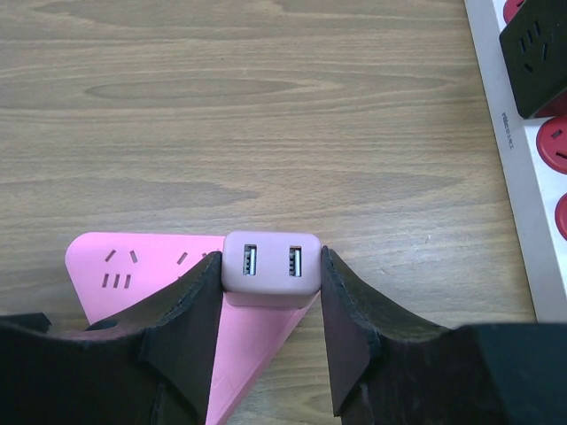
1. Between the spot at pixel column 174, row 388 and the mauve USB charger plug @ column 270, row 264, what's closest to the camera? Use a full sentence.
Of the spot at pixel column 174, row 388 and the mauve USB charger plug @ column 270, row 264, the shallower in depth is the spot at pixel column 174, row 388.
2. is the spot at pixel column 354, row 252 further away than 400 mm from cam
True or false?
false
3. Is it more than 80 mm from the camera to the spot at pixel column 287, row 327? True or false?
true
4. Camera-to-spot at pixel column 175, row 108 range? Use mm. Use a full sentence.
The depth at the spot at pixel column 175, row 108 is 248 mm.
